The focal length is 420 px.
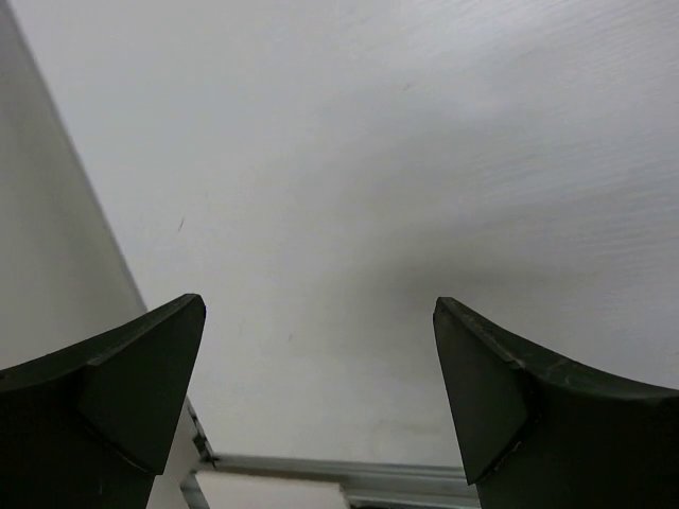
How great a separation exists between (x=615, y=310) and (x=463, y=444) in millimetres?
191

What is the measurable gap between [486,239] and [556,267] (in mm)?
45

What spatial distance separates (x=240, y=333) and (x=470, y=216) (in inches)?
8.86

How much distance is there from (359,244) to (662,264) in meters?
0.180

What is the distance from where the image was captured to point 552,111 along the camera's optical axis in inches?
8.92

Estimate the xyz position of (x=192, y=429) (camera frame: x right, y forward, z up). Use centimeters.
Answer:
(-16.3, 48.5, -20.1)

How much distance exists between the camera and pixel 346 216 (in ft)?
0.969

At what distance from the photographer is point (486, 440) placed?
9.9 cm

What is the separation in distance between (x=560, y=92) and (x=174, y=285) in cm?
33.7

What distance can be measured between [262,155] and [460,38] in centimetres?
15.0

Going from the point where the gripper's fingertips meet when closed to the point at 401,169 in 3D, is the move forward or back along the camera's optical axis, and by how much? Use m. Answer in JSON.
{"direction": "forward", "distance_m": 0.119}

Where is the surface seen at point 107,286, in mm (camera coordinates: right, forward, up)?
(-239, 443, -30)

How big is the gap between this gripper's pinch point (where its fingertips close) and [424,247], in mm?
151

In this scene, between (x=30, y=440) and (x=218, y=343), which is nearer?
(x=30, y=440)

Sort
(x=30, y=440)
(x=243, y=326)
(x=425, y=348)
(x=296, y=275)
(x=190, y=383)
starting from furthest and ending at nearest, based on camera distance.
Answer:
1. (x=190, y=383)
2. (x=243, y=326)
3. (x=296, y=275)
4. (x=425, y=348)
5. (x=30, y=440)

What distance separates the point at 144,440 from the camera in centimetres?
10.6

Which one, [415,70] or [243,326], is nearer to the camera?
[415,70]

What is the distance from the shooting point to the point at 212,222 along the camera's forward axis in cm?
34.3

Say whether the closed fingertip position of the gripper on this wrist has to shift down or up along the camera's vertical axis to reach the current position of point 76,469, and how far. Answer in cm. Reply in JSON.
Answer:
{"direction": "down", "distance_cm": 2.4}

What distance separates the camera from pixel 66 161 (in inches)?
15.33

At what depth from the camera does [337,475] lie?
39.8 centimetres

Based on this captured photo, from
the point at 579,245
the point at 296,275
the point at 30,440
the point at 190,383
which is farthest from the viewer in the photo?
the point at 190,383

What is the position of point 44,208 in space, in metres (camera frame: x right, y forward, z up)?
(-0.278, 0.399, 0.049)

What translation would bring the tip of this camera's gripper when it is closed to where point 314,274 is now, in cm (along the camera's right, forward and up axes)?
(-0.8, 17.4, 0.5)

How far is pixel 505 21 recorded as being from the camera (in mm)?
220

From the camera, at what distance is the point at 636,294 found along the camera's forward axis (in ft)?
0.796

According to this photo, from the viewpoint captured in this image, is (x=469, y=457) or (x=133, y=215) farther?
(x=133, y=215)
